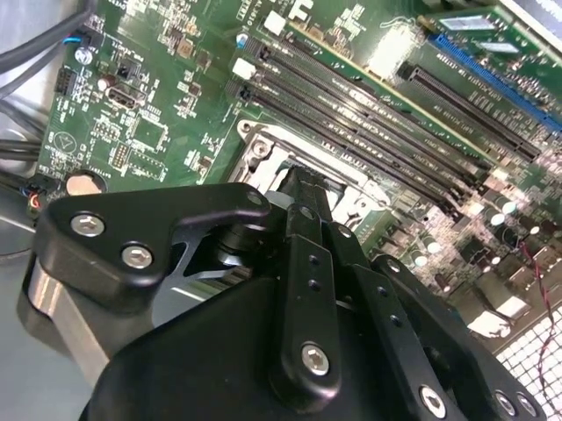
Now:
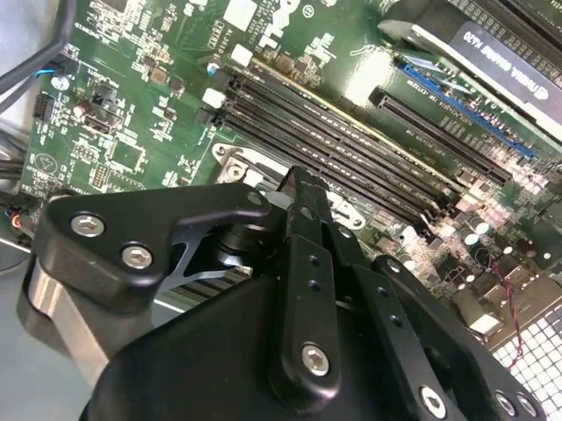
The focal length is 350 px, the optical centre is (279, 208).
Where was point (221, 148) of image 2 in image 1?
[246, 125]
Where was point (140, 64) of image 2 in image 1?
[167, 36]
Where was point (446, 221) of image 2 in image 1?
[474, 199]
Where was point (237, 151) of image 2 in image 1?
[263, 127]
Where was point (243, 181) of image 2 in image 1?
[268, 159]
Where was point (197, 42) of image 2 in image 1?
[225, 14]
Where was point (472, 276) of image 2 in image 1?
[498, 258]
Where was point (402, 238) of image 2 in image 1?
[426, 219]
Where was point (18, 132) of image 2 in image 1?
[36, 113]
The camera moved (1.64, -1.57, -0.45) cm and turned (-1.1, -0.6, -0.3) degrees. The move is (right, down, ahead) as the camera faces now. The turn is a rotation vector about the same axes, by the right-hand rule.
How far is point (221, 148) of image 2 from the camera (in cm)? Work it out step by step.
In image 1: (246, 125)
Lens distortion: small
With the camera's turn undone = (246, 125) rotated by (1.1, 0.6, 0.3) degrees = (250, 118)
Disparity in y = 118 - 148 = -30 px
Pixels from centre = 118 - 208 = -90 px
Depth = (focal length × move down - pixels from centre × move ahead) / disparity = (350 × (-1.57) - (-90) × (-0.45)) / (-30) = (-549.5 - 40.5) / (-30) = -590 / (-30) = 19.7 cm
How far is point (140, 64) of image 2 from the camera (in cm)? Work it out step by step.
In image 1: (167, 36)
Lens distortion: small
With the camera's turn undone = (167, 36) rotated by (1.1, 0.6, 0.3) degrees = (171, 28)
Disparity in y = 28 - 64 = -36 px
Pixels from centre = 28 - 208 = -180 px
Depth = (focal length × move down - pixels from centre × move ahead) / disparity = (350 × (-1.57) - (-180) × (-0.45)) / (-36) = (-549.5 - 81) / (-36) = -630.5 / (-36) = 17.5 cm
